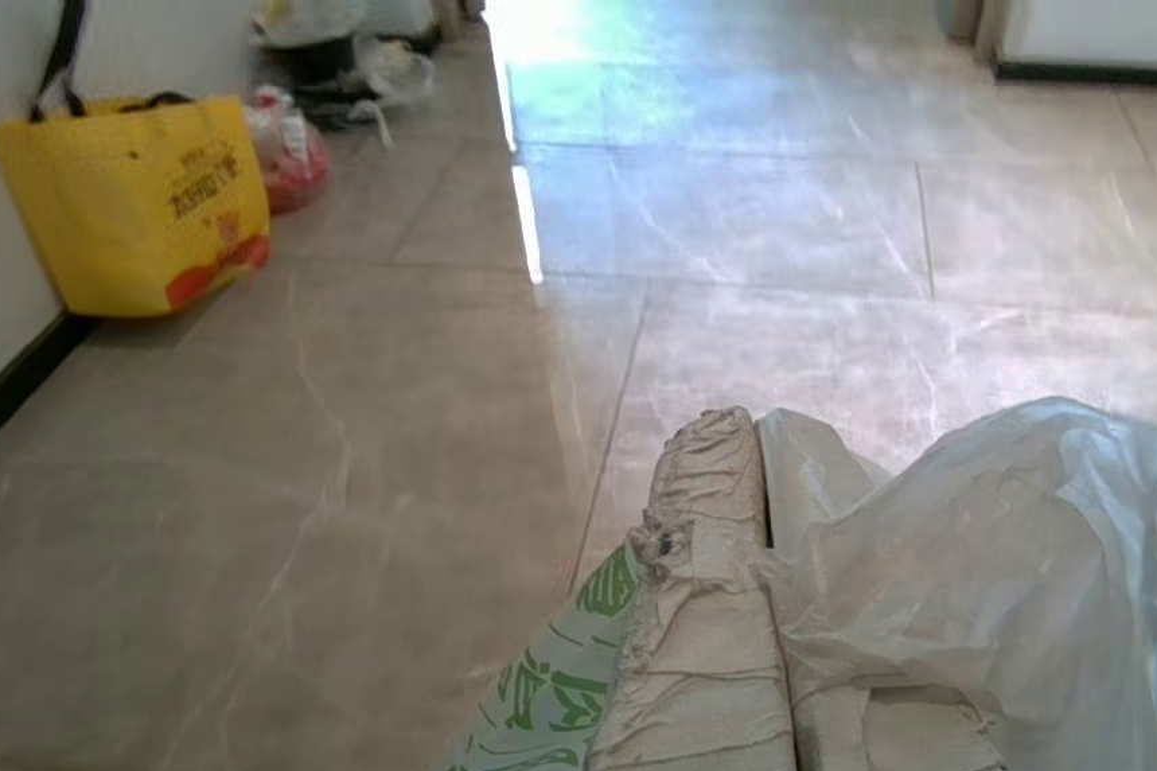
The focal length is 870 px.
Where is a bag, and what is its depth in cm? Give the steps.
Location: (137, 193)
Edge pixels: (16, 203), (238, 101)
Span in pixels = sqrt((238 - 16)**2 + (203 - 101)**2) = 244 px
True span ~ 31.5 cm
Depth = focal length * true span / span in pixels = 870 * 31.5 / 244 = 112.3 cm
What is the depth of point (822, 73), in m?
1.811
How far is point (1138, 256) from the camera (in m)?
1.343
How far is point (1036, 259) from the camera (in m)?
1.338
